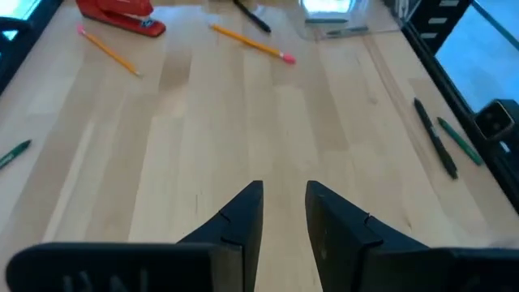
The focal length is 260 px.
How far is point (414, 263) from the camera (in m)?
0.041
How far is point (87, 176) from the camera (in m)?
0.338
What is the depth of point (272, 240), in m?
0.299
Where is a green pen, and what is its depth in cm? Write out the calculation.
Pixel: (464, 145)
Edge pixels: (437, 119), (482, 163)
Span in pixels = √((482 - 437)² + (163 - 119)²) = 63 px
Actual span ≈ 8.6 cm
Distance from the camera = focal length × actual span / span in pixels = 260 × 8.6 / 63 = 35.5 cm
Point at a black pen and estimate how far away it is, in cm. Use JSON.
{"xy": [446, 158], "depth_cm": 36.0}
